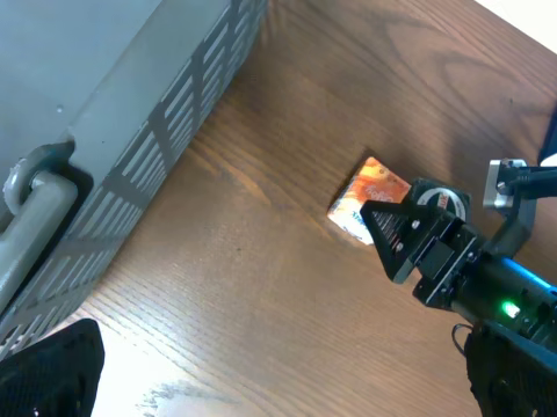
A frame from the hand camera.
how much do we shift the wrist sideways to center the fingers on the packet at pixel 368,191
Measure in cm. No need to be exact.
=> right 9 centimeters
How much reach is still needed along the approach axis to get level with the packet at pixel 368,191 in cm? No need to be exact.
=> 27 centimeters
